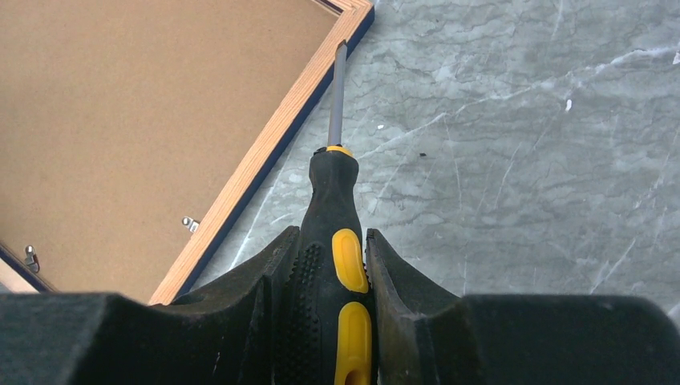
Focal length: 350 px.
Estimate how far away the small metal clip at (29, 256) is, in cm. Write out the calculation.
Actual size ≈ 2.3 cm
Edges: (27, 246), (34, 272)
Apparent size = sqrt((34 - 27)^2 + (272 - 246)^2) = 27 px
Depth = focal length * actual size / apparent size = 350 * 2.3 / 27 = 29.8 cm
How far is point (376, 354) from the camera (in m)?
0.08
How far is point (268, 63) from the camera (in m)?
0.26
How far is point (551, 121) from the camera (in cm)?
23.9
